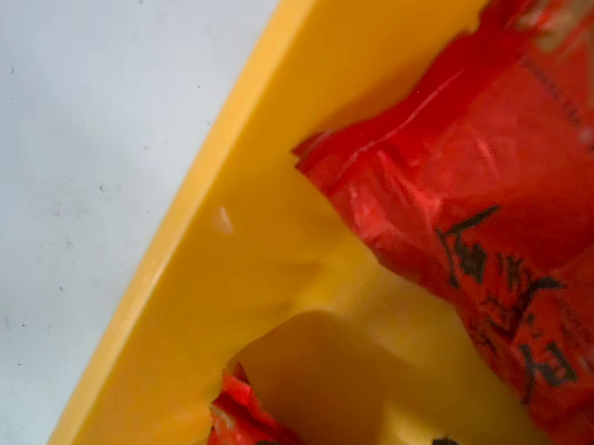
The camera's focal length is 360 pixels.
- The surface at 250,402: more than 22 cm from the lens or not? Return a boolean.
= false
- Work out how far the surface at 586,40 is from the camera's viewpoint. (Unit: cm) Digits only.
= 6.0
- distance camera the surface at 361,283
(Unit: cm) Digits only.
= 11.2
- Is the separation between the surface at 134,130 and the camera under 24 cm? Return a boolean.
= true
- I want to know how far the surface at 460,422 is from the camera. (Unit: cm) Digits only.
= 9.8
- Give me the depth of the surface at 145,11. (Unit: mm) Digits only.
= 164
